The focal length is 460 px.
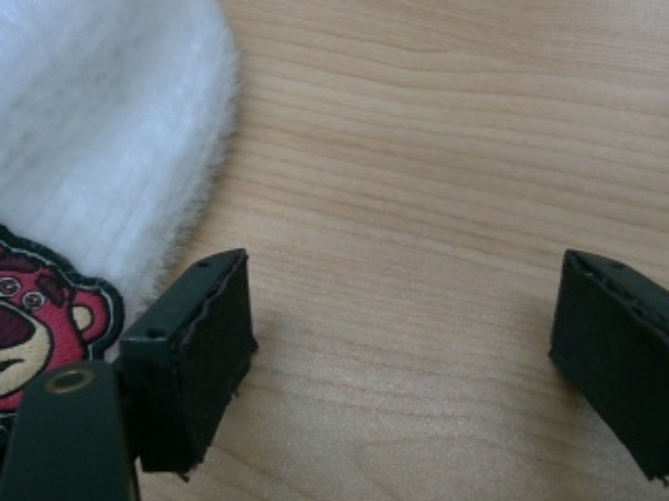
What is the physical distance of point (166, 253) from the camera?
0.116 m

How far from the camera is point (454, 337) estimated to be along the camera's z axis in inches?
3.91

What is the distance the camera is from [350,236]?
0.375 ft

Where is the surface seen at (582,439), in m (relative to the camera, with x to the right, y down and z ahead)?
(0.049, 0.038, 0.087)

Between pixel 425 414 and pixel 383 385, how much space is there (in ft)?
0.034

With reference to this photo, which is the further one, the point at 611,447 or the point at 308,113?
the point at 308,113

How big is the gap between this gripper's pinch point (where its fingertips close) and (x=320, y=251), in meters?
0.020

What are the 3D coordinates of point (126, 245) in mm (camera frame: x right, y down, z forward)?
(-50, -1, 112)

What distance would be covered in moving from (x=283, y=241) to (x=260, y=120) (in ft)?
0.142

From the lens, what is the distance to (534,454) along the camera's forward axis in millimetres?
86

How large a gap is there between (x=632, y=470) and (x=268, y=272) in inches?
3.41

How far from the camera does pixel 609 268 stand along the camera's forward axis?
0.075 m

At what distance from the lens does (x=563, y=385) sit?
9.3 centimetres

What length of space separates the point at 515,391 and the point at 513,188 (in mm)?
54

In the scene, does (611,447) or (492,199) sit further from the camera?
(492,199)

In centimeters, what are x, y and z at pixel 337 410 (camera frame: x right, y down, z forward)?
(0.1, 3.3, 9.3)

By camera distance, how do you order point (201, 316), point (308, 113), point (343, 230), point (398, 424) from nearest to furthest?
point (201, 316) → point (398, 424) → point (343, 230) → point (308, 113)

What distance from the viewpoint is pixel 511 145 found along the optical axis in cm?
12.7

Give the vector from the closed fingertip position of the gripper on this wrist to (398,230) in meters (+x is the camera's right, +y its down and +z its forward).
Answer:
(0.000, -0.011, 0.003)

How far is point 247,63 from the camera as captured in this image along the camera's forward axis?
150mm

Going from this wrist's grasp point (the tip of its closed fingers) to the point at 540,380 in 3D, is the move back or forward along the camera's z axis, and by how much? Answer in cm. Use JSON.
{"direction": "back", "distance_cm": 1.8}

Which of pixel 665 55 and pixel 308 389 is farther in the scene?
pixel 665 55

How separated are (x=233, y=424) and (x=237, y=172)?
0.066 m

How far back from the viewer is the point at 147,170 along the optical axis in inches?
4.76

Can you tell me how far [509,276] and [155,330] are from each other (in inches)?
3.09

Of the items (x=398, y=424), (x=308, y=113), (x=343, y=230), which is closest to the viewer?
(x=398, y=424)

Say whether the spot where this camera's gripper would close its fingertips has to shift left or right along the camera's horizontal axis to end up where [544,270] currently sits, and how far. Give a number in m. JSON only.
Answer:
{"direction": "right", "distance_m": 0.034}
